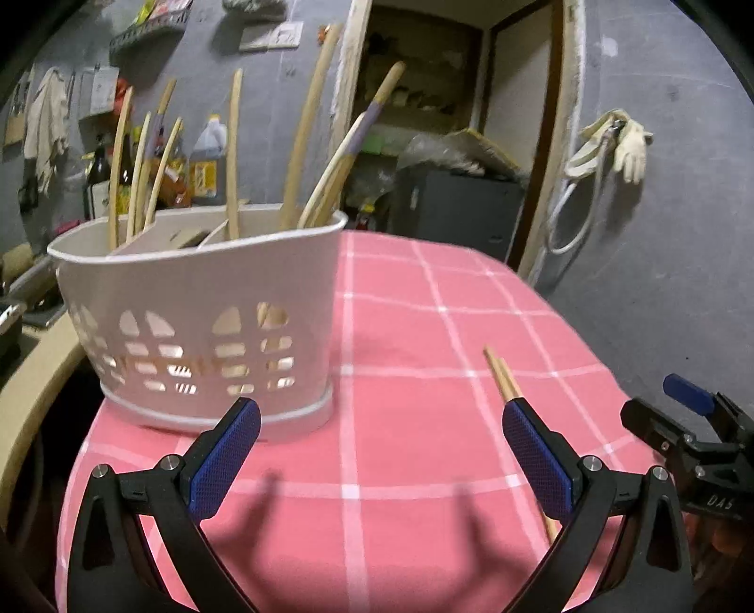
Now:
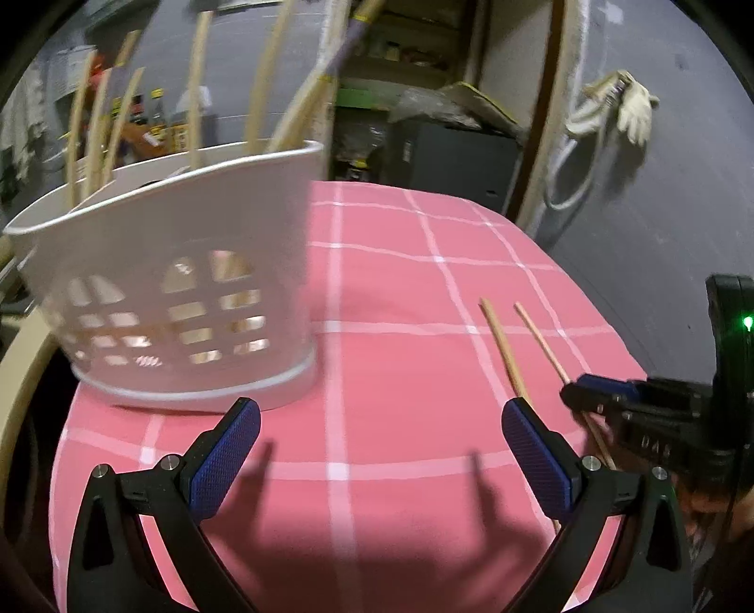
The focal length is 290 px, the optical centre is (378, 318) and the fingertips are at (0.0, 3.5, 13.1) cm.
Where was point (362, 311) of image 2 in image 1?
[371, 356]
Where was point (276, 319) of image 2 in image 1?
[303, 362]
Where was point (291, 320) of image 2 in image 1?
[316, 363]
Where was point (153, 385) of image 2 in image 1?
[187, 411]
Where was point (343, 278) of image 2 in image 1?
[355, 326]
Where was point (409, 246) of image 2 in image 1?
[415, 296]
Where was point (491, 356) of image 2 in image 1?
[487, 397]
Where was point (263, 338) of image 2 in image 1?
[290, 376]
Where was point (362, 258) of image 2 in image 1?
[372, 307]
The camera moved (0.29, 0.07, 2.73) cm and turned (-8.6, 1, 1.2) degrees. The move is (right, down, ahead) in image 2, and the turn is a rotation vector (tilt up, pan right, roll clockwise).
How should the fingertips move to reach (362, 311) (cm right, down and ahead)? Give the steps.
Same point in image 1: (371, 356)
Lens distortion: small
With the camera's turn undone = (371, 356) rotated by (8.6, -1, -1.2) degrees = (366, 312)
Disparity in x = 366 - 362 = 4 px, too small to triangulate
Depth ~ 21.4 cm
Right of the camera = (x - centre x) * depth / focal length = (362 - 378) * 21.4 / 290 = -1.2 cm
Down from the camera = (y - centre y) * depth / focal length = (311 - 318) * 21.4 / 290 = -0.5 cm
Offset = (right, down, depth) - fingertips = (-1.2, -0.5, 21.4) - (0.0, 3.5, 13.1) = (-1.2, -4.0, 8.3) cm
Between the fingers? no
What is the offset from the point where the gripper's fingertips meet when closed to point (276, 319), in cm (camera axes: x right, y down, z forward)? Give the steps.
Same point in image 1: (303, 362)
Lens distortion: small
With the camera's turn undone = (303, 362) rotated by (8.6, -1, -1.2) degrees = (299, 320)
Disparity in x = 299 - 276 = 23 px
Pixels from centre = 299 - 378 = -79 px
Depth = (focal length * move right - pixels from centre * move ahead) / disparity = (290 * 0.29 - (-79) * 2.73) / 23 = (84.1 - (-215.67)) / 23 = 299.77 / 23 = 13.0 cm
Right of the camera ~ -4.8 cm
Down from the camera ~ 0.1 cm
Offset = (right, down, depth) - fingertips = (-4.8, 0.1, 13.0) - (0.0, 3.5, 13.1) = (-4.8, -3.4, -0.1) cm
Between the fingers? no
